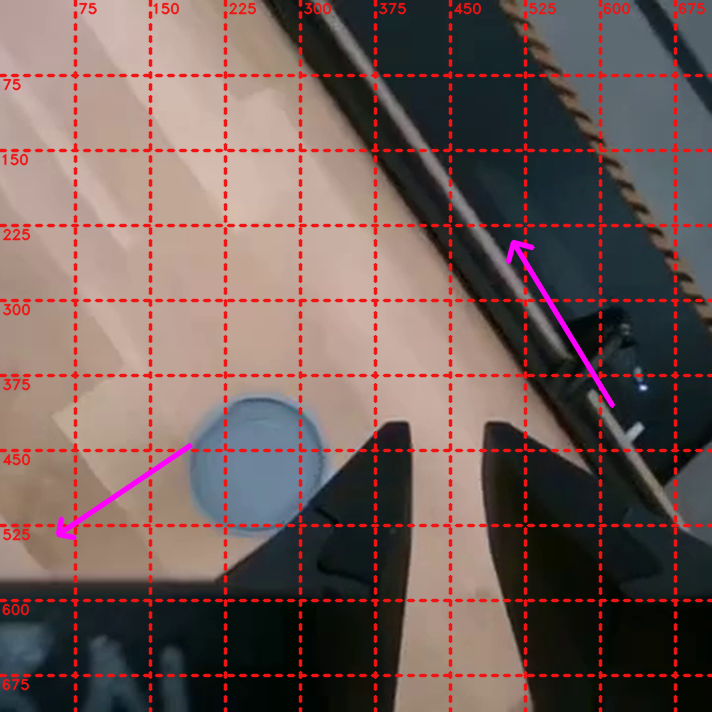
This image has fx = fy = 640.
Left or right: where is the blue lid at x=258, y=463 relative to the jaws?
left
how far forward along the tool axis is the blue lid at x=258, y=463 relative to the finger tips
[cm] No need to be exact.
16 centimetres
